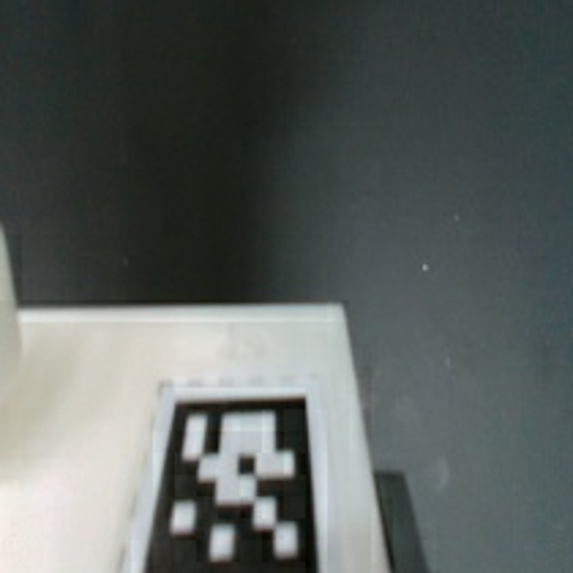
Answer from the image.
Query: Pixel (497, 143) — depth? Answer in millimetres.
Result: I'd estimate 128 mm.
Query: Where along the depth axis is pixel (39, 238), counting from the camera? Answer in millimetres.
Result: That's 138 mm.
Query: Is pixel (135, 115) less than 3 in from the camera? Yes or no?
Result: No
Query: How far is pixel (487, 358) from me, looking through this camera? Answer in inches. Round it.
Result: Estimated at 6 in.
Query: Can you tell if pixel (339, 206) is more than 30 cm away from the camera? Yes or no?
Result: No
